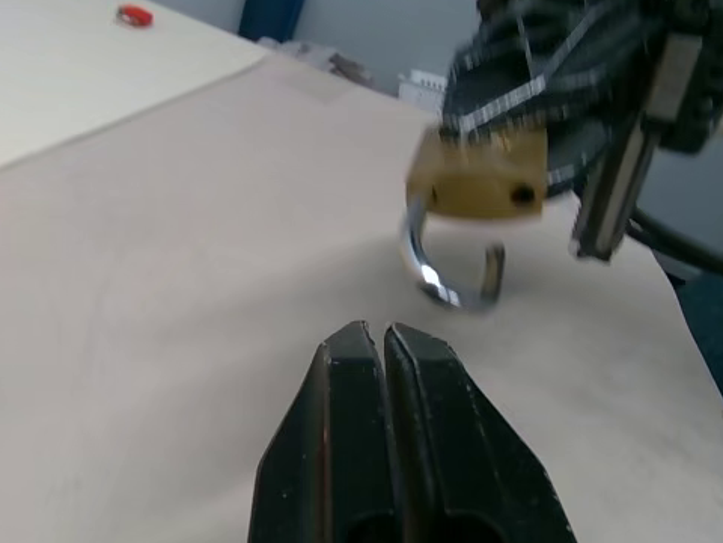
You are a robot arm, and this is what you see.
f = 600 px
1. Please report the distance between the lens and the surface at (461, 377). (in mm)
76
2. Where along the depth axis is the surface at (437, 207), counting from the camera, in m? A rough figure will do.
0.11
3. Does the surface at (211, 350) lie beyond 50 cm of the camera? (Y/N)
N
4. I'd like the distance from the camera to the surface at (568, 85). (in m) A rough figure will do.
0.12
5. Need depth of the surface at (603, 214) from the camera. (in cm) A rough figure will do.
17
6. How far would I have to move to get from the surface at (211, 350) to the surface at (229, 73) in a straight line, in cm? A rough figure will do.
38
